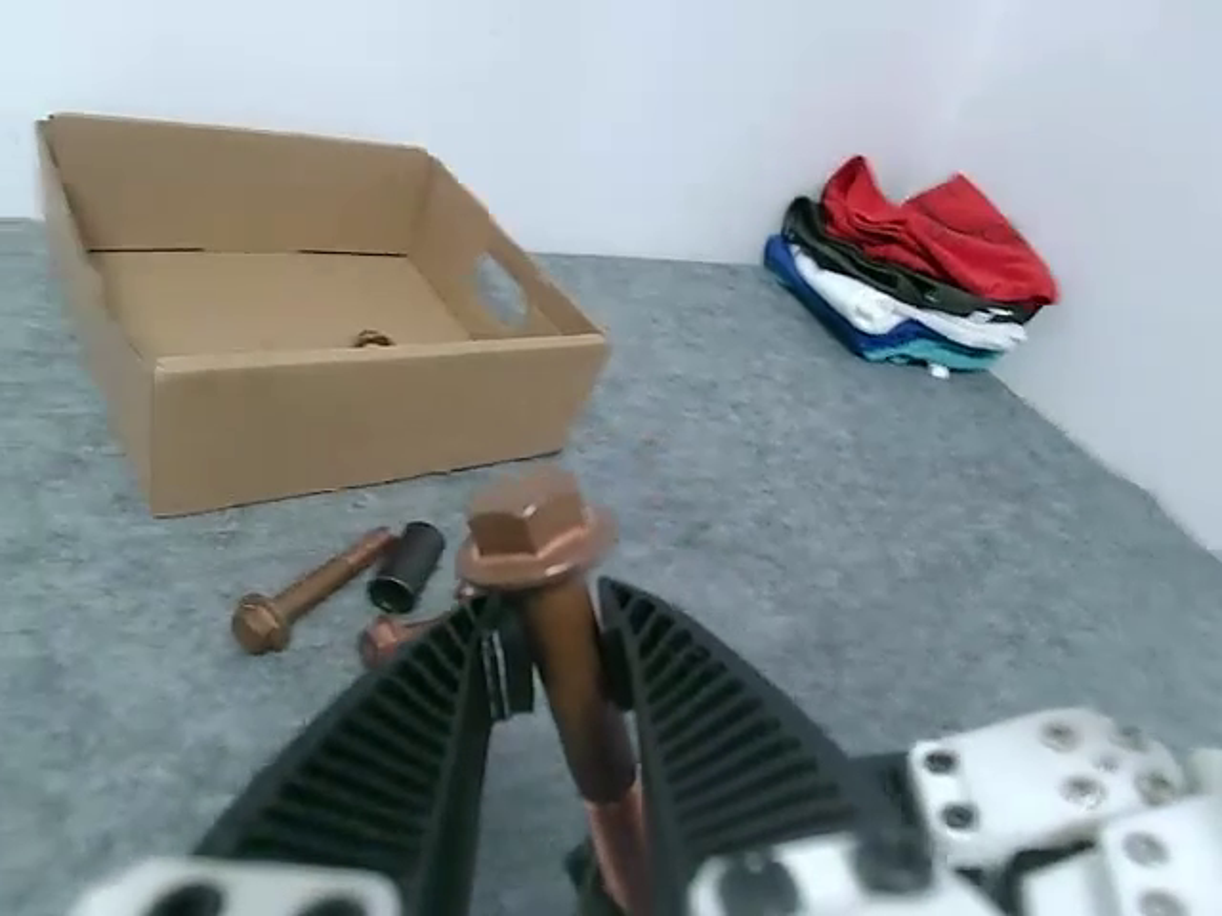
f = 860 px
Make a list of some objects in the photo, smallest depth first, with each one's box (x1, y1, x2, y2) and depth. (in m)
- black cylinder: [367, 521, 445, 614]; 0.307 m
- cardboard box: [36, 114, 607, 515]; 0.418 m
- white cloth: [790, 246, 1027, 351]; 0.628 m
- blue cloth: [764, 235, 1001, 370]; 0.653 m
- red cloth: [823, 156, 1056, 305]; 0.697 m
- black cloth: [783, 197, 1041, 324]; 0.707 m

